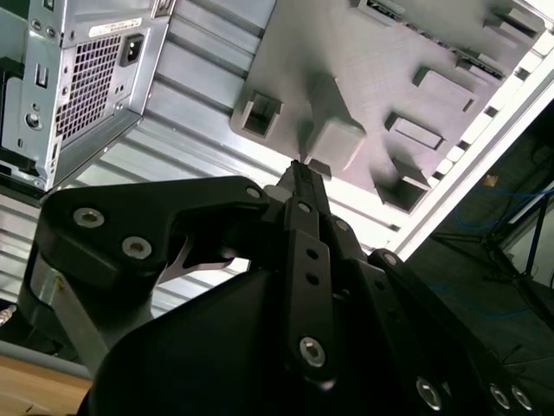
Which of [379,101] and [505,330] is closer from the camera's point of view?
[379,101]

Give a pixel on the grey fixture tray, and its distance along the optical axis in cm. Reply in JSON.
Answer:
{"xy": [389, 70], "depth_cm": 31.3}

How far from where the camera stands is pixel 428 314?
10.1cm

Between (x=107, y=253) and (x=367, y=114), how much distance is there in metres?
0.309

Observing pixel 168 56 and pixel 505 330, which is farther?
pixel 505 330

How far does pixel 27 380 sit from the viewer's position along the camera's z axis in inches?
31.89

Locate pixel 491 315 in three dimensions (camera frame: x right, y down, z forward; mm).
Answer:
(1050, 535, 1655)

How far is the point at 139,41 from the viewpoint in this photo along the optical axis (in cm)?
28.7

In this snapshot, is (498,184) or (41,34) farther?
(498,184)

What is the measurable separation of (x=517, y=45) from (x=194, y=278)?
0.439 m

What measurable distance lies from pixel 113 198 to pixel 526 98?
1.270ft

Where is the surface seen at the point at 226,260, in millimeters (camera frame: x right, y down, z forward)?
(-17, 19, 116)

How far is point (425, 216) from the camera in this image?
0.404 metres

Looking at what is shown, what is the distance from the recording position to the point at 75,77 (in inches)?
8.46

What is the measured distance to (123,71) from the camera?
0.286m

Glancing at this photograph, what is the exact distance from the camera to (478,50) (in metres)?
0.302

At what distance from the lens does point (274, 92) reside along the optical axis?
0.329 m

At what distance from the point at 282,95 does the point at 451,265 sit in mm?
1425
